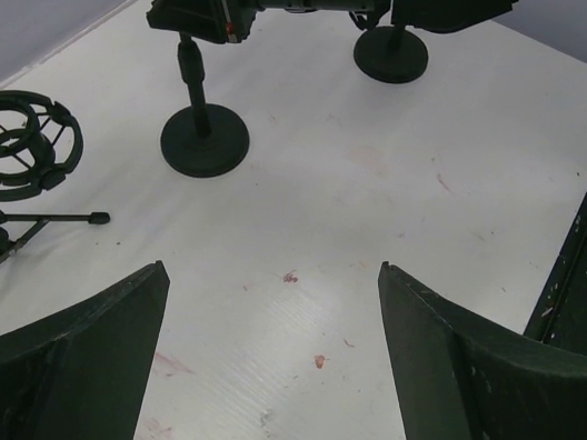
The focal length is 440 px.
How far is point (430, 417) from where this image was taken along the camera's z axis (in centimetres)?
9.8

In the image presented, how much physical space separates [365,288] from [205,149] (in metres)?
0.25

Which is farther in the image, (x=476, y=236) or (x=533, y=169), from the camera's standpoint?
(x=533, y=169)

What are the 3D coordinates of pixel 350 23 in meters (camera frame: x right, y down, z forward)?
(0.090, -0.309, 0.684)

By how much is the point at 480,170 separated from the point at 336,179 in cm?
18.9

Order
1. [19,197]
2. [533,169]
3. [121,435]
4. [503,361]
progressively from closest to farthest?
1. [503,361]
2. [121,435]
3. [19,197]
4. [533,169]

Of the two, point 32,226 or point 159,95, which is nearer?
point 32,226

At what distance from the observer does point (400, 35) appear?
61.6 centimetres

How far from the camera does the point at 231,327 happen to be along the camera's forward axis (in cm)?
44.1

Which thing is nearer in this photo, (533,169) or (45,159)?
(45,159)

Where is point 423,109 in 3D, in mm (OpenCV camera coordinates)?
(179, -153, 604)

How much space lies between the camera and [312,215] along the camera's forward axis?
0.51m

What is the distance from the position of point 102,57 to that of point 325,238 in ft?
1.38

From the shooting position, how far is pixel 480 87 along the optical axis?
2.071ft

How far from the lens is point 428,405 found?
99 millimetres

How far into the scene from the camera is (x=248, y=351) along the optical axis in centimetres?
43.0

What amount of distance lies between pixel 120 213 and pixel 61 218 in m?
0.06

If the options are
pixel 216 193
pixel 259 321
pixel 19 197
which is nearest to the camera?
pixel 19 197

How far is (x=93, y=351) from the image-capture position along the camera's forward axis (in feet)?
0.32

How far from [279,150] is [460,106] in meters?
0.27

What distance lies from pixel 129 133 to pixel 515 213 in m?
0.49

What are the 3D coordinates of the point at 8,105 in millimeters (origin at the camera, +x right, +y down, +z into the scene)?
(-215, -87, 324)

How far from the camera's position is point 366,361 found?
0.43 m
